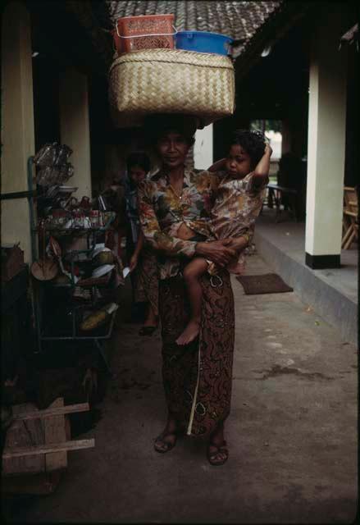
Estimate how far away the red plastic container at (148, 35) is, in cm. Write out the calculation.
Edges: (113, 36), (174, 29)
True span ≈ 33.3 cm
Span in pixels = √((174 - 113)² + (36 - 29)²) = 61 px
Focal length ≈ 570 px
Depth = focal length × true span / span in pixels = 570 × 33.3 / 61 = 311.2 cm
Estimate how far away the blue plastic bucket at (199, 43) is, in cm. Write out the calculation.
Edges: (174, 38), (231, 45)
True span ≈ 31.4 cm
Span in pixels = √((231 - 174)² + (45 - 38)²) = 57 px
Depth = focal length × true span / span in pixels = 570 × 31.4 / 57 = 314.0 cm
